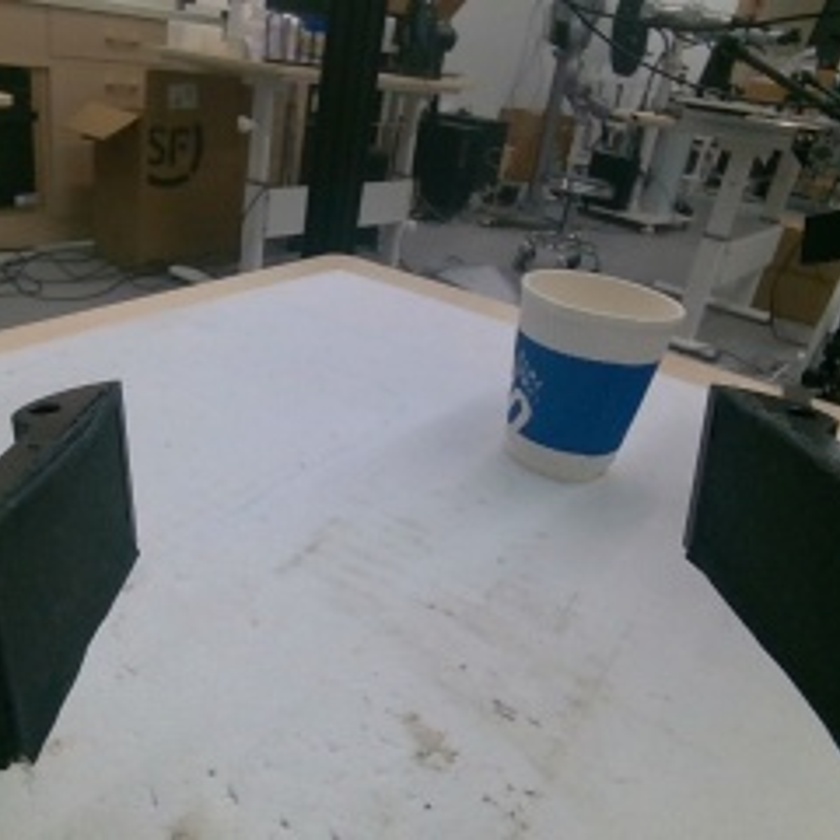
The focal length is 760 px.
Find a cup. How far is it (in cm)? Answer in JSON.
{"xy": [596, 323], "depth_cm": 34.3}
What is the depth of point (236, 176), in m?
2.643
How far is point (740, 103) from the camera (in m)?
1.400
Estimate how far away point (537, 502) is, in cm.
36.6
